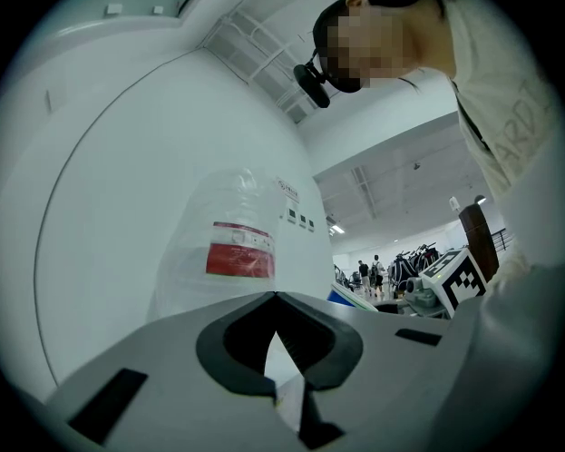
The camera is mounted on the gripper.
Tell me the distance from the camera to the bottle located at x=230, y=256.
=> 9.6 inches
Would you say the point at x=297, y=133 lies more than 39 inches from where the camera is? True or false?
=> true
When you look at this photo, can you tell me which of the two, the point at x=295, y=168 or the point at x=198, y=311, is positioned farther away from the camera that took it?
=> the point at x=295, y=168
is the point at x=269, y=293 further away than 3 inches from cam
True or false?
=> true
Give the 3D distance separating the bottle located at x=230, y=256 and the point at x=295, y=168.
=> 48.4 inches
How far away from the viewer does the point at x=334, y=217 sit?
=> 189.5 inches
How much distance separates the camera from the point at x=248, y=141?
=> 31.5 inches
